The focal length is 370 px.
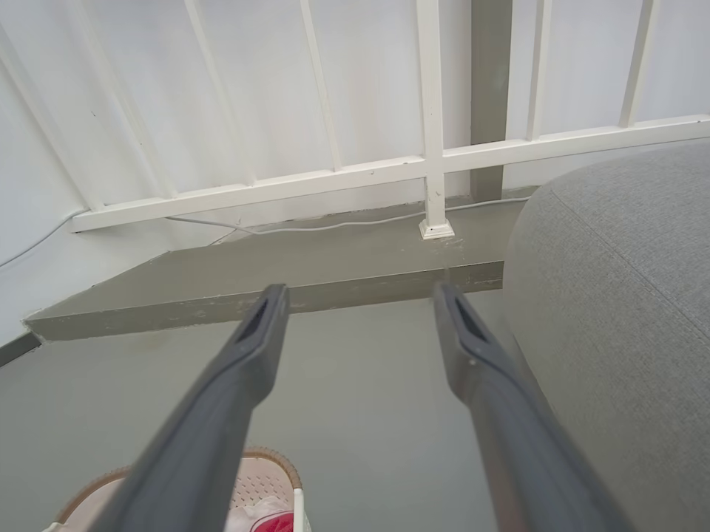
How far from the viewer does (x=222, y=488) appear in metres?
0.064

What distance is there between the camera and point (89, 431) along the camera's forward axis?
0.627 metres

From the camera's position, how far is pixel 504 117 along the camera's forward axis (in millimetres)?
885

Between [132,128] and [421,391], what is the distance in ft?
2.485

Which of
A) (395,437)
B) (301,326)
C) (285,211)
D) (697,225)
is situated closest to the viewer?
(697,225)

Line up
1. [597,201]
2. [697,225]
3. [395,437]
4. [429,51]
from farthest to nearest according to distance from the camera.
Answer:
1. [429,51]
2. [395,437]
3. [597,201]
4. [697,225]

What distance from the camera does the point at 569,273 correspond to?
363 millimetres

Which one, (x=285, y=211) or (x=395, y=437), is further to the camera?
(x=285, y=211)

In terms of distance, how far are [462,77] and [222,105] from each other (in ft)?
1.893

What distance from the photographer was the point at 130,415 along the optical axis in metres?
0.645

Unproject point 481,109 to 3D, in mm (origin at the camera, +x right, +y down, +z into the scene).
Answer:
(307, -381, 882)

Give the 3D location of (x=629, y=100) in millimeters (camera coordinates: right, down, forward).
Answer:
(536, -324, 700)

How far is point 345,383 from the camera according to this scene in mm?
628

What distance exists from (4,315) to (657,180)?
1220mm

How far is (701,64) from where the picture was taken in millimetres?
699

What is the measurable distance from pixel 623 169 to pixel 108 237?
1048 millimetres

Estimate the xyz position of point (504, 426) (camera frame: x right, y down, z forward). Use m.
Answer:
(0.027, 0.029, 0.065)

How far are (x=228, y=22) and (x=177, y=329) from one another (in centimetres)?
72.0

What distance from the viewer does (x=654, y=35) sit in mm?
646

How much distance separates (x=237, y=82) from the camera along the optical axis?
0.886 meters

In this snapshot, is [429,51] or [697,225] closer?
[697,225]

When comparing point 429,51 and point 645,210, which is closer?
point 645,210

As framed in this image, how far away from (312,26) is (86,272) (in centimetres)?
79.5
